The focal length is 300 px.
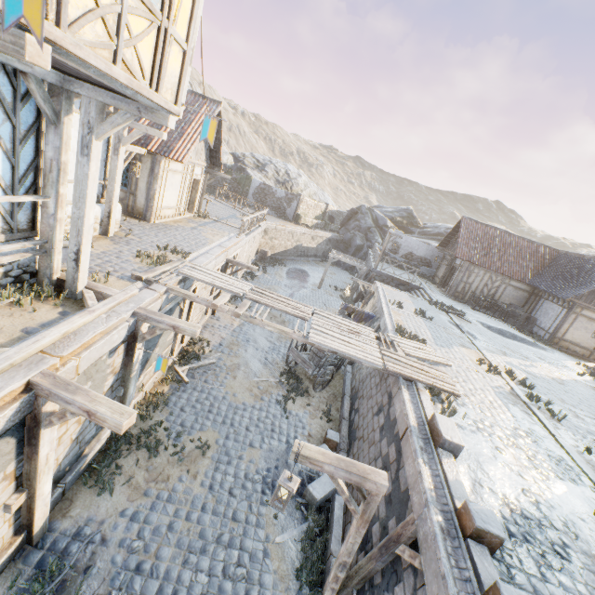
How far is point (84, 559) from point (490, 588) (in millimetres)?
6203

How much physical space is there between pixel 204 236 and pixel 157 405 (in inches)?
340

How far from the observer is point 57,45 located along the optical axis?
9.23 ft

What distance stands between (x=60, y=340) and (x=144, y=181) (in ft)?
33.6

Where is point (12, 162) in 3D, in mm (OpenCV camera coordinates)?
(-4767, -2263, 4977)

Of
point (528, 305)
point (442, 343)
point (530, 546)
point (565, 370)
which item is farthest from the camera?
point (528, 305)

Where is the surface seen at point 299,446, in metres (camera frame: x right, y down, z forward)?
(0.04, 2.34, 4.66)

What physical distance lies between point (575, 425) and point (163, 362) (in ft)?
38.7

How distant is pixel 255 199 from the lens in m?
33.5

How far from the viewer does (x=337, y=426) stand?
1029cm

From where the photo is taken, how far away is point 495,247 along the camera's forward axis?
22875 millimetres

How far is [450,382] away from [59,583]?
29.0 feet

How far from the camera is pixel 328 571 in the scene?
5.85 meters

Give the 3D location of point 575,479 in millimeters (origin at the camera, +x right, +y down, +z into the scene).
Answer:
(5899, 3864, 6324)

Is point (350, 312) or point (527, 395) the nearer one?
point (527, 395)

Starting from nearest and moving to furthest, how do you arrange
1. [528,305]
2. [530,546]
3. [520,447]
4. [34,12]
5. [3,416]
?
[34,12]
[3,416]
[530,546]
[520,447]
[528,305]

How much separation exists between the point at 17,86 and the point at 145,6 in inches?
103

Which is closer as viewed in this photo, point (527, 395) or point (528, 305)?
point (527, 395)

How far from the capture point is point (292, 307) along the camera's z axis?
359 inches

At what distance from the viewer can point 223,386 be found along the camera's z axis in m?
10.2

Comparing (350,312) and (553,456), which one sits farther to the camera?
(350,312)

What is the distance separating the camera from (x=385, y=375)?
30.9 feet

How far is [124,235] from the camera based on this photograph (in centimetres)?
1076
